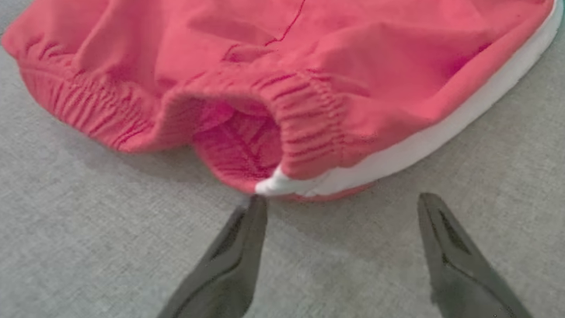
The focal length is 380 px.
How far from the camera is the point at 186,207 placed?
5.53 inches

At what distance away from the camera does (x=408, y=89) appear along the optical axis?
0.491 ft

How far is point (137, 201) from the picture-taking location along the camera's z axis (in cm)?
14.5

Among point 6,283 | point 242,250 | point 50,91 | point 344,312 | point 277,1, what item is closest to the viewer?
point 242,250

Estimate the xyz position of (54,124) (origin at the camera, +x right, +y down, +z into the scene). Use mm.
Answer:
(-103, -15, 190)

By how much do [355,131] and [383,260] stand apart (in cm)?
4.2

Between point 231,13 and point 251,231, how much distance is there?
11.7cm

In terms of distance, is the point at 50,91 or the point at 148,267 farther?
the point at 50,91

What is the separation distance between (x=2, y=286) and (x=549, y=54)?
0.873 feet

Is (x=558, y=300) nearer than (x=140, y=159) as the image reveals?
Yes

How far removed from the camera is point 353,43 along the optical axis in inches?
5.34

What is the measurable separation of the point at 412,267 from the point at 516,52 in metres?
0.133

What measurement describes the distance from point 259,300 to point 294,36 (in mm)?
116

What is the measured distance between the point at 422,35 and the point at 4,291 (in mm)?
176

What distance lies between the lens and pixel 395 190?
0.445 ft

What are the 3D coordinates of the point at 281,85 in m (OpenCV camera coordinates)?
(0.000, -0.021, 0.110)

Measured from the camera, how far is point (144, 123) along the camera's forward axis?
6.06 inches

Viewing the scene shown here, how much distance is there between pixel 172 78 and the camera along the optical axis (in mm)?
151

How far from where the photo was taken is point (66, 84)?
0.158 metres

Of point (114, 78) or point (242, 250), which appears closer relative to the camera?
point (242, 250)

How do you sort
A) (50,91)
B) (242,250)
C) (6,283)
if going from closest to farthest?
(242,250)
(6,283)
(50,91)

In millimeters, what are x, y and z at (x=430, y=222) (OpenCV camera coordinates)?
(36, 15, 87)

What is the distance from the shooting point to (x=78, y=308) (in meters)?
0.117
